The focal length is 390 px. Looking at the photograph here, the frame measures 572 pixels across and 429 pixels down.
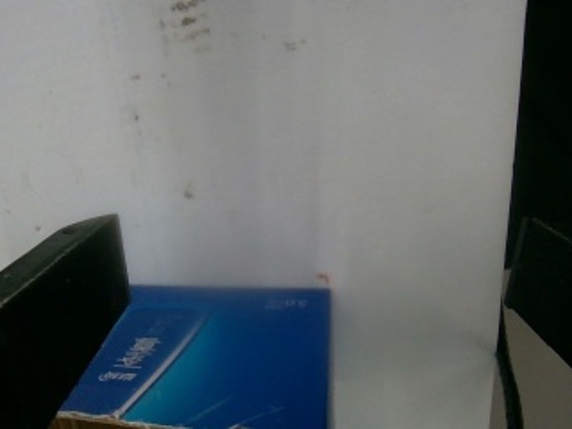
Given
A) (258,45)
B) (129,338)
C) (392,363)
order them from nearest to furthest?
(129,338) → (258,45) → (392,363)

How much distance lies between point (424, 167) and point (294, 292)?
0.486 feet

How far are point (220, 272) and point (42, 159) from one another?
18.8cm

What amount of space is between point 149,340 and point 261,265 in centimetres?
11.2

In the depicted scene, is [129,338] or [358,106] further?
[358,106]

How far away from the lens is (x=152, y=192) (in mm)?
334

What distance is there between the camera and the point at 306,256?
1.092 ft

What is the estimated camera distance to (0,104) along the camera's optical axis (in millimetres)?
330

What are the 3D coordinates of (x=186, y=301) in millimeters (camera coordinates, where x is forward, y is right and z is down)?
(327, -84, 74)

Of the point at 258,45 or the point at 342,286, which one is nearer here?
the point at 258,45

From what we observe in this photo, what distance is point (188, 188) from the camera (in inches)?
12.96

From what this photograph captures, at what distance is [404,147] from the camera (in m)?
0.300

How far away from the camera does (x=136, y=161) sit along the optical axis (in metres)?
0.328

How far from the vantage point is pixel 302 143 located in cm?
30.8

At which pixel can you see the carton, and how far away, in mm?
[210,356], 248 mm

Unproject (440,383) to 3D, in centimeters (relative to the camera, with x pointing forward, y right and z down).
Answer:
(35.0, 13.9, 15.2)

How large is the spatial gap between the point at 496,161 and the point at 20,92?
0.392 metres

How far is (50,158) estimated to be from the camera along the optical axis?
337mm
